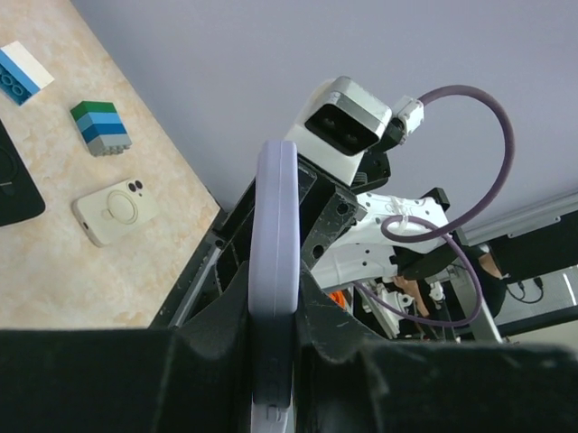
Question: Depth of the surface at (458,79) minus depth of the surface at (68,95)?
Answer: 122 mm

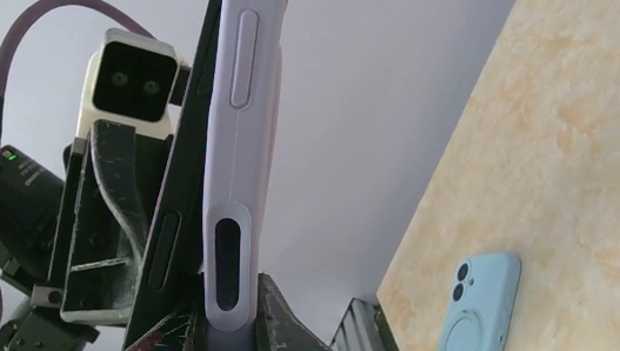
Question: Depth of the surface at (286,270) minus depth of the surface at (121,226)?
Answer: 504 mm

